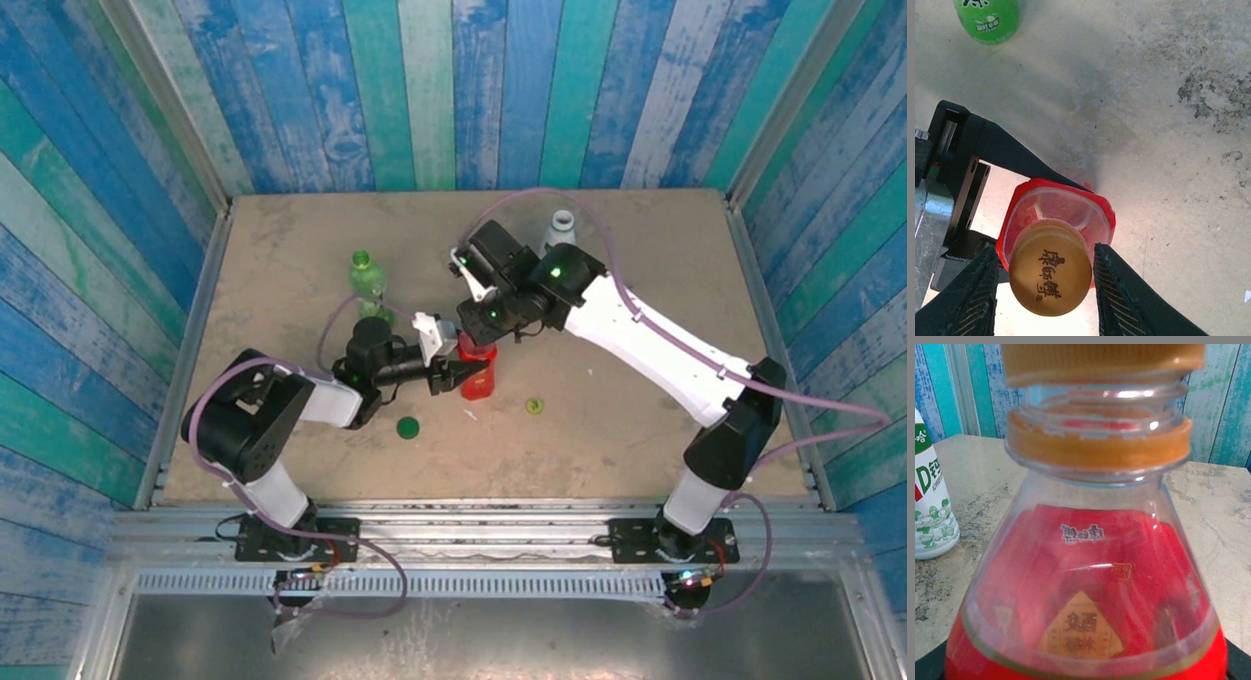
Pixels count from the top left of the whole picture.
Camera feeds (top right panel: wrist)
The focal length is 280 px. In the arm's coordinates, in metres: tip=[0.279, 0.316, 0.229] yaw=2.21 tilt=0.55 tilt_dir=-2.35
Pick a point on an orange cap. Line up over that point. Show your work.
Orange cap: pixel (1050, 277)
Where the gripper would land: (1047, 259)
Gap right in the image ≈ 0.001 m
Gap up in the image ≈ -0.006 m
Image right, in the arm's axes = (cos(yaw), sin(yaw)) = (cos(2.21), sin(2.21)) = (-0.597, 0.803)
Image up, in the arm's axes = (-sin(yaw), cos(yaw)) = (-0.803, -0.597)
Move = gap right · image right + gap up · image up = 0.001 · (-0.597, 0.803) + (-0.006) · (-0.803, -0.597) = (0.004, 0.004) m
New position = tip + move = (0.279, 0.316) + (0.004, 0.004) = (0.283, 0.320) m
Length of the move = √(0.004² + 0.004²) = 0.006 m
Lined up before the move (within 0.02 m)? 0.006 < 0.02, so yes
